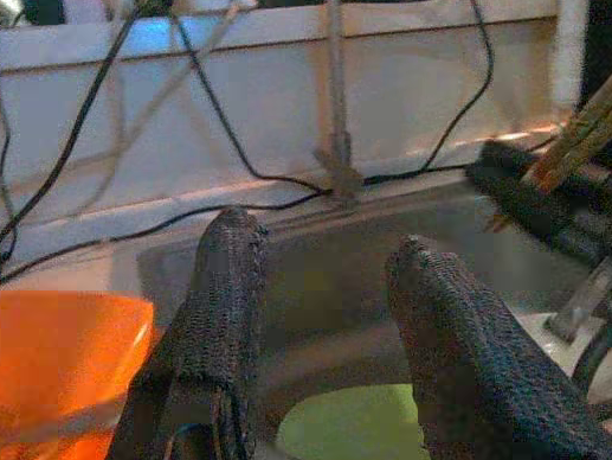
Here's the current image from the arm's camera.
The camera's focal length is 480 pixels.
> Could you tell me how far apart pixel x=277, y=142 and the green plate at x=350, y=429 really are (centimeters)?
approx 34.4 cm
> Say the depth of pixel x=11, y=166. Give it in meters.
0.492 m from the camera.
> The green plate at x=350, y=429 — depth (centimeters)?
The green plate at x=350, y=429 sits about 46.8 cm away.
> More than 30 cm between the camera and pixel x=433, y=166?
yes
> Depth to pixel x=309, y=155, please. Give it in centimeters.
62.8 cm from the camera.
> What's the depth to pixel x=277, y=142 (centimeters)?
Looks like 60.5 cm.
